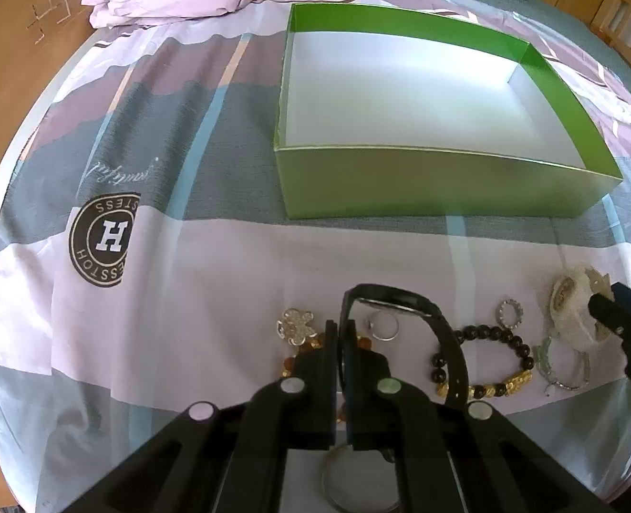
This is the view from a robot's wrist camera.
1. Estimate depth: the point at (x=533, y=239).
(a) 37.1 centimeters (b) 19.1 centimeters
(b) 19.1 centimeters
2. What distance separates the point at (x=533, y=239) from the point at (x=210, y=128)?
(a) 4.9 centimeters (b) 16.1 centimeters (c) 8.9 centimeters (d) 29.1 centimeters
(d) 29.1 centimeters
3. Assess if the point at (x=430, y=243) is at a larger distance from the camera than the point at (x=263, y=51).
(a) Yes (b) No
(b) No
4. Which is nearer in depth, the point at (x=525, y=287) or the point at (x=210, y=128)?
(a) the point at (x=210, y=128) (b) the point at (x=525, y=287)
(b) the point at (x=525, y=287)
